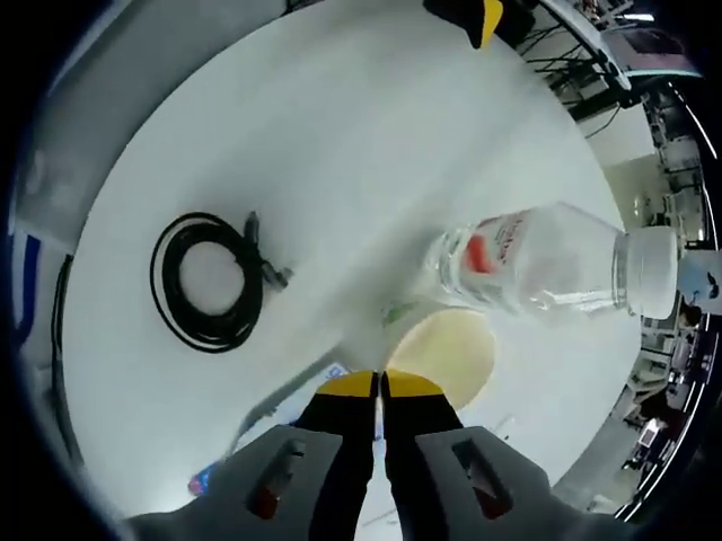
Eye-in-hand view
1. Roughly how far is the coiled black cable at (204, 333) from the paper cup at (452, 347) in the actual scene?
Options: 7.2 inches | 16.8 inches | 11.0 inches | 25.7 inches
7.2 inches
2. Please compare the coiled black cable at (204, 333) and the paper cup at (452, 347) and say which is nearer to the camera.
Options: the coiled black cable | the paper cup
the paper cup
